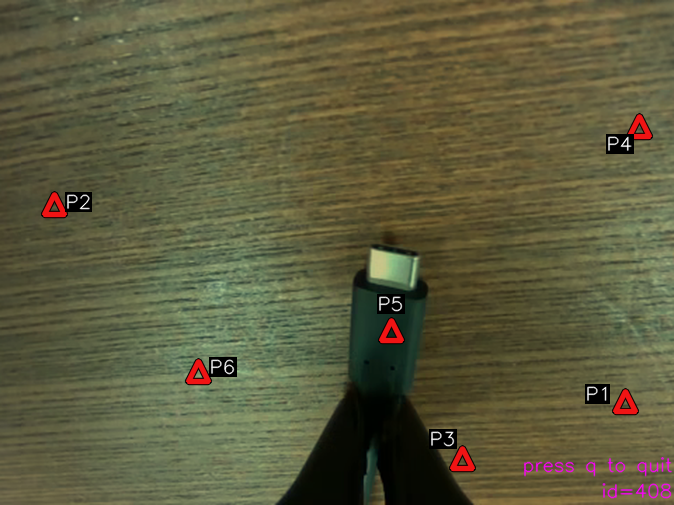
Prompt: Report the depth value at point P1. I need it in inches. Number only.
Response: 3.4

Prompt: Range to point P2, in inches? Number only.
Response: 3.1

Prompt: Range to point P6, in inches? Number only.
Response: 3.7

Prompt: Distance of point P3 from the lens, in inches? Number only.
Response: 3.9

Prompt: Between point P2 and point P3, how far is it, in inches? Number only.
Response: 3.7

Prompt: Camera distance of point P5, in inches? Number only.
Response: 3.1

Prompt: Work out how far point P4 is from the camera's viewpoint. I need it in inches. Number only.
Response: 2.4

